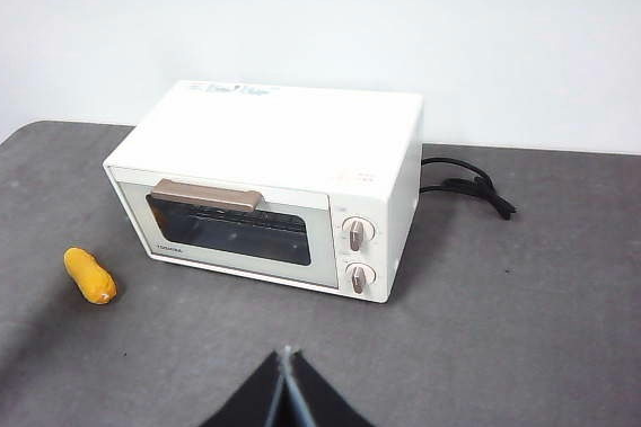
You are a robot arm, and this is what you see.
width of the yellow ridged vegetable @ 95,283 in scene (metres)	0.04
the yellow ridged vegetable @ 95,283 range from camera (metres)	0.72
